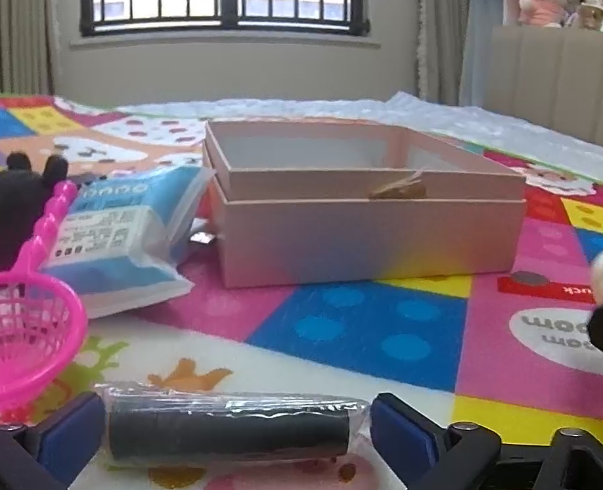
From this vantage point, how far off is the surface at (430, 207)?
It's about 0.275 m away.
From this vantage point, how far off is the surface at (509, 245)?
It's about 0.301 m away.
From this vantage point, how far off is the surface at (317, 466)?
It's about 0.143 m away.
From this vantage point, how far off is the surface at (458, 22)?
It's about 2.074 m away.
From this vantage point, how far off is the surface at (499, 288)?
It's about 0.282 m away.
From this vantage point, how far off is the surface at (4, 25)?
It's about 1.509 m away.
